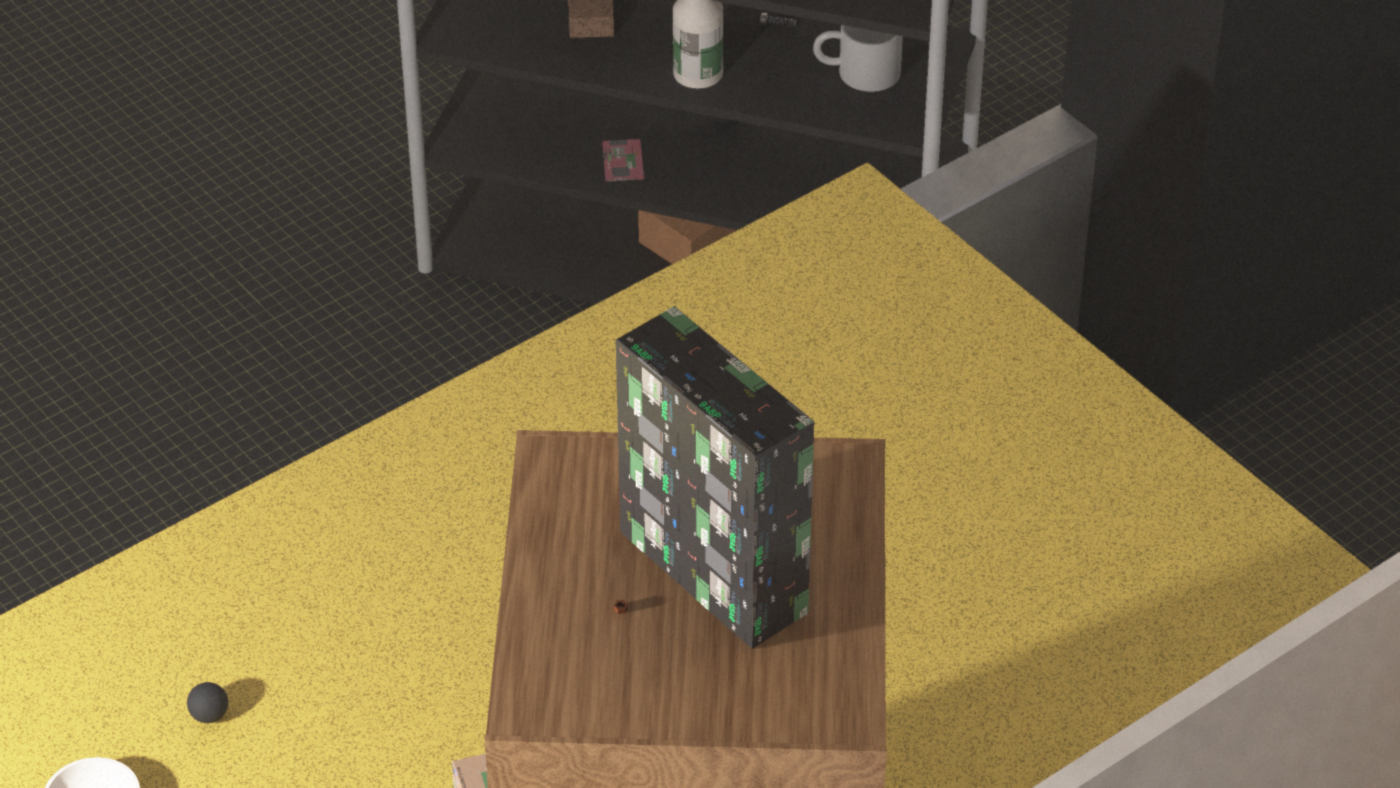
Operator: Estimate the distance between the camera and the surface at <484, 672>. Use metres. Leave out the unit.
Robot: 3.35
Operator: Is the surface at <495, 427> less than 8.7 metres away from where the picture was taken?
Robot: yes
Operator: Tell me the distance from the viewpoint to the ball located at <207, 702>. Use metres. Leave out the unit.
Robot: 3.28
Operator: How much more remote from the camera is the surface at <205, 721> than the surface at <781, 760>, in metres? Leave out the unit.
Robot: 0.70
Operator: depth of the box located at <714, 475>
Use metres. Leave out the unit.
Robot: 2.56
